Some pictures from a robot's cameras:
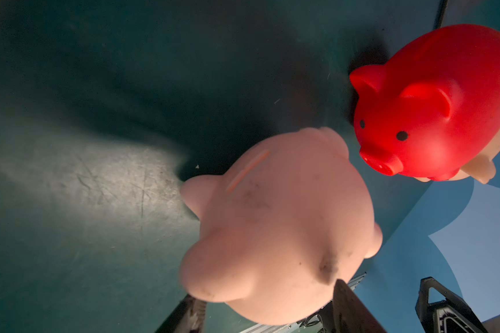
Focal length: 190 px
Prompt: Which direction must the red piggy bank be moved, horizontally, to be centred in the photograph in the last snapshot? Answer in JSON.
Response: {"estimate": "left"}

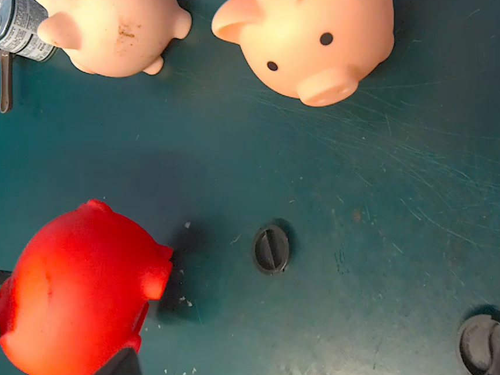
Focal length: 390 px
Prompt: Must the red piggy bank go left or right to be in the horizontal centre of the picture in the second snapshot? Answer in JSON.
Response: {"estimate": "right"}

